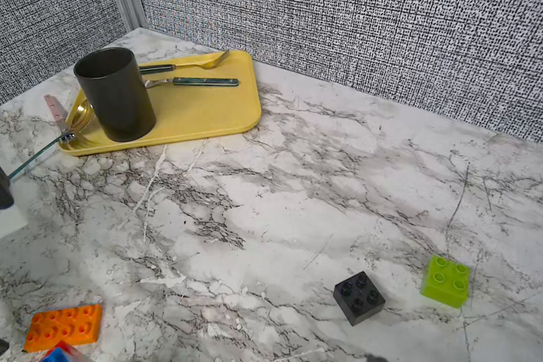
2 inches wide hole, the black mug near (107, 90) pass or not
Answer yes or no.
no
